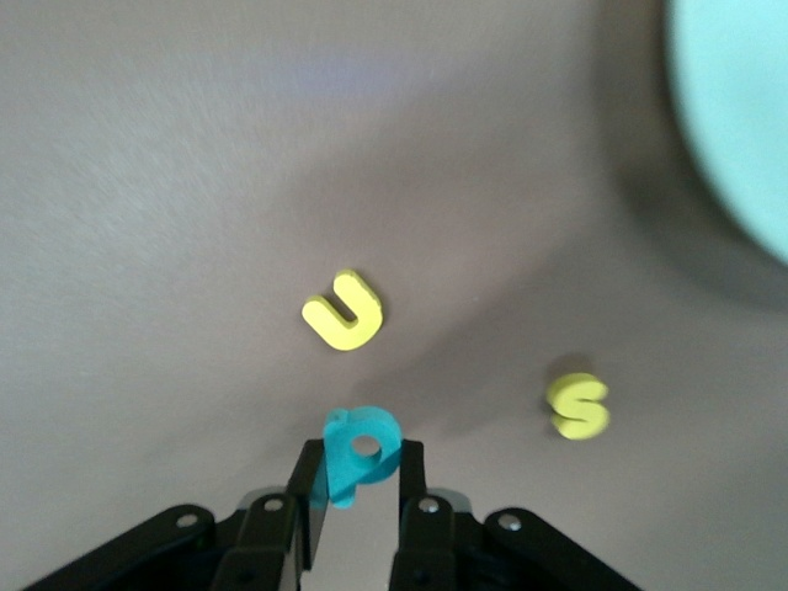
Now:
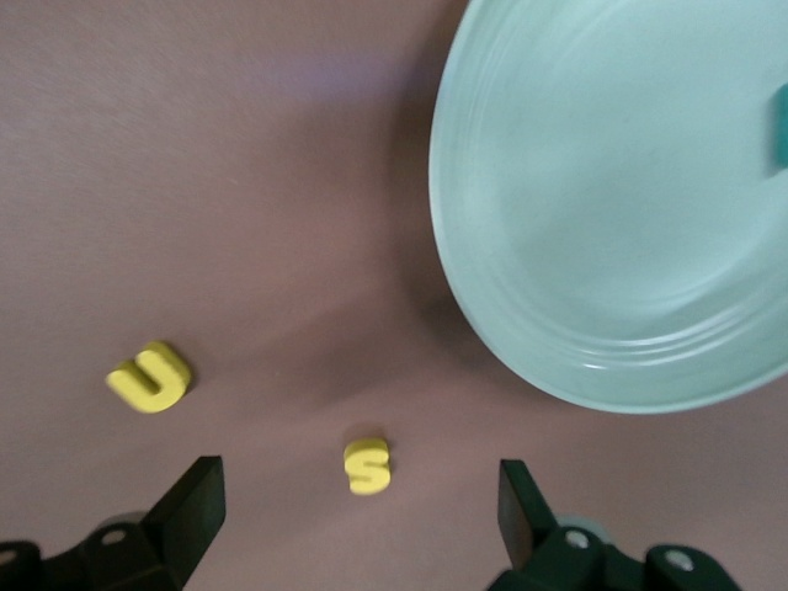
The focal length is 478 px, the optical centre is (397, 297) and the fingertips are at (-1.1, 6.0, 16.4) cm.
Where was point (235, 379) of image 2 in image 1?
[433, 308]
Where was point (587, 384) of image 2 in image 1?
out of view
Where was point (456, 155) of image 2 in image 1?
out of view
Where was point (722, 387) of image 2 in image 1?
out of view
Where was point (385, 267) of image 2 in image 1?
[594, 160]
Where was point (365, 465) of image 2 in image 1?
[577, 403]
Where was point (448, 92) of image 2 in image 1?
out of view
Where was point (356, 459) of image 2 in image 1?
[566, 397]
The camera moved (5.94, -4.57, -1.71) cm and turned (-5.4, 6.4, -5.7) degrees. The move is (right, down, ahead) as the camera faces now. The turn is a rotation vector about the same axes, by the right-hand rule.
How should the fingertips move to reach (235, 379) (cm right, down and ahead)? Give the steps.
In image 1: (433, 308)
Lens distortion: small
With the camera's turn undone = (433, 308) rotated by (5.4, -6.4, 5.7) degrees = (381, 264)
Disparity in x = 381 − 235 = 146 px
Pixels from centre = 381 − 397 = -16 px
Depth = (focal length × move right − pixels from centre × move ahead) / disparity = (478 × 5.94 − (-16) × (-1.71)) / 146 = (2839.32 − 27.36) / 146 = 2811.96 / 146 = 19.3 cm
Right of the camera = (x − centre x) × depth / focal length = (235 − 397) × 19.3 / 478 = -6.5 cm
Down from the camera = (y − centre y) × depth / focal length = (379 − 297) × 19.3 / 478 = 3.3 cm
Offset = (right, down, depth) − fingertips = (-6.5, 3.3, 19.3) − (-1.1, 6.0, 16.4) = (-5.4, -2.7, 2.9) cm
If I closed now, would that point be between the fingertips? no
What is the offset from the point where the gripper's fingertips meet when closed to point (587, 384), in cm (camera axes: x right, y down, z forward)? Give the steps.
In image 1: out of view, so can't triangulate
Depth ≈ 19.6 cm
Right of the camera = (x − centre x) × depth / focal length = (587 − 397) × 19.6 / 478 = 7.8 cm
Down from the camera = (y − centre y) × depth / focal length = (384 − 297) × 19.6 / 478 = 3.6 cm
Offset = (right, down, depth) − fingertips = (7.8, 3.6, 19.6) − (-1.1, 6.0, 16.4) = (8.9, -2.4, 3.2) cm
If I closed now, would that point be between the fingertips? no
